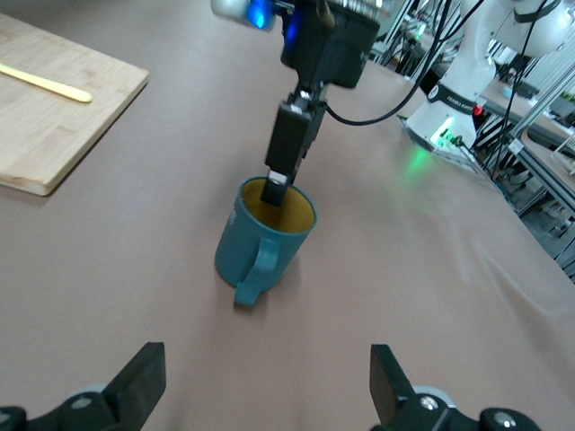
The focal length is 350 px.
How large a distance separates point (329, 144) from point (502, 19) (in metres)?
0.536

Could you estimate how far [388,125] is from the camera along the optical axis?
963mm

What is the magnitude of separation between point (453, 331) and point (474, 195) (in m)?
0.503

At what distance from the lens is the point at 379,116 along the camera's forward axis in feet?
3.256

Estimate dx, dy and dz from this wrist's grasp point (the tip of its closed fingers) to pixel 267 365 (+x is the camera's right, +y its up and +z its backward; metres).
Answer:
(-0.010, -0.069, -0.147)

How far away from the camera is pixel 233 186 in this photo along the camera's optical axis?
1.572 ft

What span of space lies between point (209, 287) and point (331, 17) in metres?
0.260

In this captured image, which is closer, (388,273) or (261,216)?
(261,216)

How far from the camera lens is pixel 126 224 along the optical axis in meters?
0.361

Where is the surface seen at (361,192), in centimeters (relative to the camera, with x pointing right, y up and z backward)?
(12.6, 4.7, -61.5)

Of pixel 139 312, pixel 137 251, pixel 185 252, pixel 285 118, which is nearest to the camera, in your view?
pixel 285 118

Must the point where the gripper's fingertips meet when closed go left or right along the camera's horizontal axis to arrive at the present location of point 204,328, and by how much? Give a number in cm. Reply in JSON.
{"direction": "left", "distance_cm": 6.7}

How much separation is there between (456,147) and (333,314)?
768 mm

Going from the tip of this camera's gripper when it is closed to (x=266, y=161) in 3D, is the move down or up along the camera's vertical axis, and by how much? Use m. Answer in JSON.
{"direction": "up", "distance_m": 0.113}

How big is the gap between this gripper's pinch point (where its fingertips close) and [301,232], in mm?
154

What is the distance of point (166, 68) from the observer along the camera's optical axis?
2.161 ft

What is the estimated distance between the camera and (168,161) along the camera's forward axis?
46.2cm

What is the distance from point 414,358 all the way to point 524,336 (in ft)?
0.752

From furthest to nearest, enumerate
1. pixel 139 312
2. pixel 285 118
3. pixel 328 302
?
pixel 328 302, pixel 139 312, pixel 285 118

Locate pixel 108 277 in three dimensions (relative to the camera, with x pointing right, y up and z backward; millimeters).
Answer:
(-164, -52, -311)

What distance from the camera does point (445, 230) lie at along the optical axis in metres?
0.639

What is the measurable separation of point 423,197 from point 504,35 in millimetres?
476

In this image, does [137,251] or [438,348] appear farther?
[438,348]

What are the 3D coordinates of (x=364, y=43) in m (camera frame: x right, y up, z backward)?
(0.059, 0.140, -0.275)

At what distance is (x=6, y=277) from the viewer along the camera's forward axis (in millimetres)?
276

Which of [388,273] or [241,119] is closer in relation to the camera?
[388,273]

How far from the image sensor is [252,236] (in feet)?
0.999
